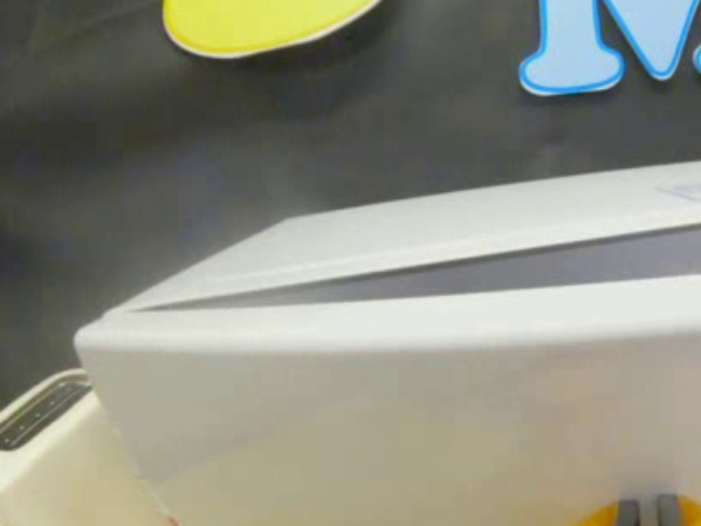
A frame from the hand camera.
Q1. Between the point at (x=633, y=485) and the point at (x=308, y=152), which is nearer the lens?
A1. The point at (x=633, y=485)

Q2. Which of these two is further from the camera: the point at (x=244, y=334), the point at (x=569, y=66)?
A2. The point at (x=569, y=66)

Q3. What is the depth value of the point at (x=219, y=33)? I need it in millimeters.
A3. 582 mm

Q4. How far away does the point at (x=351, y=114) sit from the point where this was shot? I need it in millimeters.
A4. 583 mm

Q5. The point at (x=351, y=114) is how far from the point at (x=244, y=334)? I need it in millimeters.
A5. 470 mm

